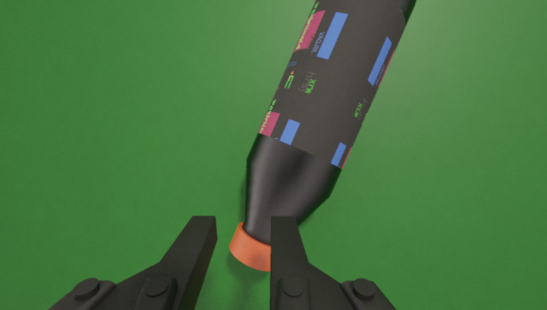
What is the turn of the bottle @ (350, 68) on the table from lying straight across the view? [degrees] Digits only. 66
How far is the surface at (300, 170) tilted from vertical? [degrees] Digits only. 81
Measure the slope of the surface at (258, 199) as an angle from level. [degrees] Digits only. 36
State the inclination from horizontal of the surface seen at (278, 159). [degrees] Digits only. 17
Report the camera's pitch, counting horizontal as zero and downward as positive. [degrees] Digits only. 86
